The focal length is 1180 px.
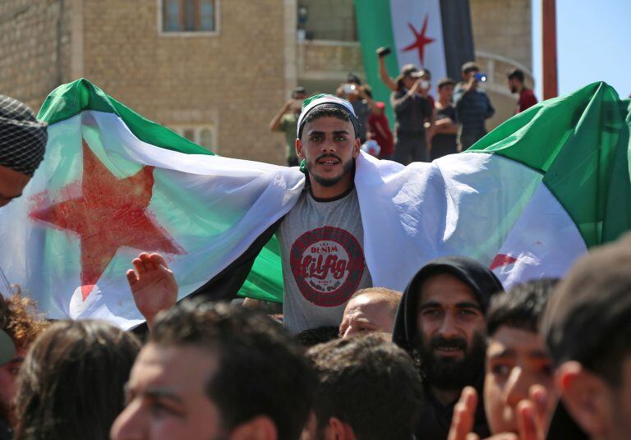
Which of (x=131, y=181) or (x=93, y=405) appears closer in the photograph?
(x=93, y=405)

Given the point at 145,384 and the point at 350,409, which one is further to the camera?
the point at 350,409

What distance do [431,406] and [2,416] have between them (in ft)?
4.49

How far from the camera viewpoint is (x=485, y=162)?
5.94 metres

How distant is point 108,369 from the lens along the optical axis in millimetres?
3025

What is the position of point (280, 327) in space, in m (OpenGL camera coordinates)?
(-0.08, -0.24, -2.62)

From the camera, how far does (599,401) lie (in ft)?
6.10

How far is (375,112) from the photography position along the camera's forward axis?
14.1 meters

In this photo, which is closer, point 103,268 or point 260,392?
point 260,392

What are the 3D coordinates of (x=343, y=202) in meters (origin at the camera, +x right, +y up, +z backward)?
(0.14, 0.09, -5.83)

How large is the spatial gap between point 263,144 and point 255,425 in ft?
78.6

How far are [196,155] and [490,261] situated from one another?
1841 mm

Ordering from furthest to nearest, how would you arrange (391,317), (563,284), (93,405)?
(391,317) > (93,405) > (563,284)

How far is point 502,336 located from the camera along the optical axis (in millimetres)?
2787

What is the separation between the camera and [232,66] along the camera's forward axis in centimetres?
2659

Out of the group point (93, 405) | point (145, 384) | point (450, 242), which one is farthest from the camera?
point (450, 242)

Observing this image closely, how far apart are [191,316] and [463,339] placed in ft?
5.34

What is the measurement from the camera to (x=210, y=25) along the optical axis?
26922mm

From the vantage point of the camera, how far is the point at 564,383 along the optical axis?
1880 millimetres

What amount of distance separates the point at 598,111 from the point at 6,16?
982 inches

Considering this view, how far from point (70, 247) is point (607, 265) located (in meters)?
4.64

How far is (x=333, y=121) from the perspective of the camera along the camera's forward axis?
5.81m

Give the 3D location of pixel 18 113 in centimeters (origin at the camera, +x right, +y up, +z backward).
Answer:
(-103, 37, -407)
